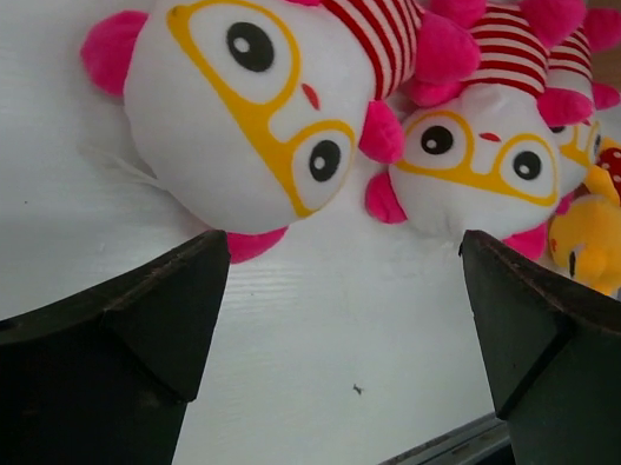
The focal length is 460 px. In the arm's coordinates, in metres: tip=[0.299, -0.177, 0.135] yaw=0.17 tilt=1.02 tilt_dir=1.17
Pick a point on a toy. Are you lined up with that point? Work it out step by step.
Toy: pixel (253, 88)
Spot straight below the gripper: (235, 213)
Error right in the image ≈ 0.001 m
Error up in the image ≈ 0.054 m
Image right, in the arm's axes = (cos(yaw), sin(yaw)) = (cos(0.17), sin(0.17)) = (0.986, 0.169)
Image up, in the arm's axes = (-sin(yaw), cos(yaw)) = (-0.169, 0.986)
Move = error right × image right + error up × image up = 0.001 × (0.986, 0.169) + 0.054 × (-0.169, 0.986) = (-0.008, 0.053) m
Goal = tip + move = (0.299, -0.177) + (-0.008, 0.053) = (0.291, -0.124) m
Length of the move = √((-0.008)² + 0.053²) = 0.054 m
Lined up (within 0.02 m)? 0.054 ≥ 0.02, so no
